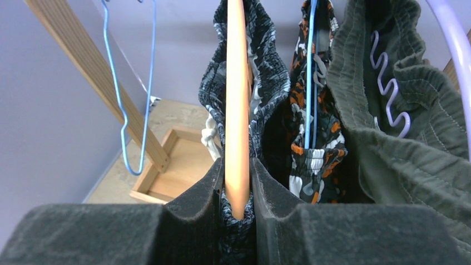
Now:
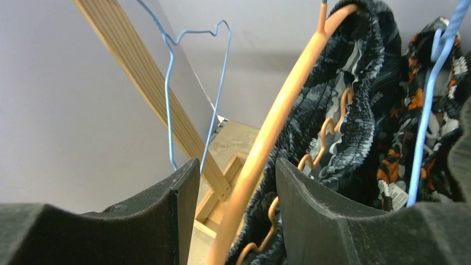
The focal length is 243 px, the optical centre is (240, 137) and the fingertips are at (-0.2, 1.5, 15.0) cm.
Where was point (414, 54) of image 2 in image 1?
[305, 16]
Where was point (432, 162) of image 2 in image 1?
[324, 93]
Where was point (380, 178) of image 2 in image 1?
[293, 102]
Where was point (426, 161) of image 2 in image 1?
[320, 92]
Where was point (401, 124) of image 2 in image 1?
[302, 68]
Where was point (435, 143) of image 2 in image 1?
[324, 80]
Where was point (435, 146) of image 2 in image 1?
[324, 82]
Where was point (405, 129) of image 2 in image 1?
[303, 70]
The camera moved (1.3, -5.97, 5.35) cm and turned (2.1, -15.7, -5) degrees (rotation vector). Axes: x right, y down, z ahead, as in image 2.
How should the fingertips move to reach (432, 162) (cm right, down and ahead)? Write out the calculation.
Match in image 1: (324, 93)
Lens distortion: small
With the camera's turn undone = (324, 93) rotated by (-2.1, 15.7, 5) degrees = (412, 108)
Shift in y = 108 - 162 = -54 px
Pixels from centre = 108 - 137 = -29 px
Depth = (focal length × move down - pixels from centre × move ahead) / shift = (243 × (-5.97) - (-29) × 5.35) / (-54) = (-1450.71 - (-155.15)) / (-54) = -1295.56 / (-54) = 24.0 cm
Right of the camera ≈ 19.3 cm
Down from the camera ≈ 2.5 cm
From the fingertips = (right, down, depth) - fingertips = (19.3, 2.5, 24.0) - (-0.2, 1.5, 15.0) = (19.5, 1.0, 9.0) cm
Between the fingers? no
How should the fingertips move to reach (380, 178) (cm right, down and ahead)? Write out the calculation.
Match in image 1: (293, 102)
Lens distortion: small
With the camera's turn undone = (293, 102) rotated by (-2.1, 15.7, 5) degrees = (372, 116)
Shift in y = 116 - 178 = -62 px
Pixels from centre = 116 - 137 = -21 px
Depth = (focal length × move down - pixels from centre × move ahead) / shift = (243 × (-5.97) - (-21) × 5.35) / (-62) = (-1450.71 - (-112.35)) / (-62) = -1338.36 / (-62) = 21.6 cm
Right of the camera ≈ 12.6 cm
Down from the camera ≈ 3.7 cm
From the fingertips = (right, down, depth) - fingertips = (12.6, 3.7, 21.6) - (-0.2, 1.5, 15.0) = (12.8, 2.2, 6.6) cm
Between the fingers? no
